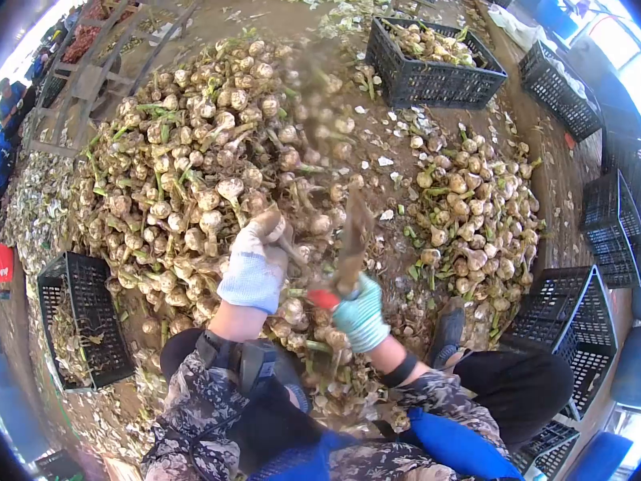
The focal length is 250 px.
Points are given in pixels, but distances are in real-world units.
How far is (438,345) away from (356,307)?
421 mm

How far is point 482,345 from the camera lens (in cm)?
60.0

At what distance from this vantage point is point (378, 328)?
0.30m

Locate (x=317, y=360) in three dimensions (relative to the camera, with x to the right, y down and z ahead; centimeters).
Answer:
(-1.0, 28.9, 54.6)

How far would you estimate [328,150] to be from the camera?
67.3 centimetres

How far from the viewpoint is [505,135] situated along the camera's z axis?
74.8cm

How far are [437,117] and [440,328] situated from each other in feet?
2.32

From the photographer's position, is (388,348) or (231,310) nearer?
(231,310)

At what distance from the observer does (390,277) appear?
0.63 metres

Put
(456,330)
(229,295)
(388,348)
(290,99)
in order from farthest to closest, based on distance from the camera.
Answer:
(290,99), (456,330), (388,348), (229,295)

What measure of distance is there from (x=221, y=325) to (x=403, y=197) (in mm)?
593

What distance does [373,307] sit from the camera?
306 millimetres

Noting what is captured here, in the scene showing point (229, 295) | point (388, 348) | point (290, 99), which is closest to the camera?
point (229, 295)

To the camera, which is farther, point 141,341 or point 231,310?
point 141,341

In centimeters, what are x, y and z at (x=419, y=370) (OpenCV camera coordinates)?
(13.3, 17.7, 28.3)

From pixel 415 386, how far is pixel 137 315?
812 millimetres

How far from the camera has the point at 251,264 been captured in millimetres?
266

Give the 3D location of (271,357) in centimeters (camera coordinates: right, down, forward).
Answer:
(-5.0, 11.8, 22.7)

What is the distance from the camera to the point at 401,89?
64.7cm

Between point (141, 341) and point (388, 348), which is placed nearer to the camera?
point (388, 348)

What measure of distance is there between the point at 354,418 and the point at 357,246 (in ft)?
1.55

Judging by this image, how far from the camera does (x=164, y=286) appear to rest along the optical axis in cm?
53.6

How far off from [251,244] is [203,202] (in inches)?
12.33
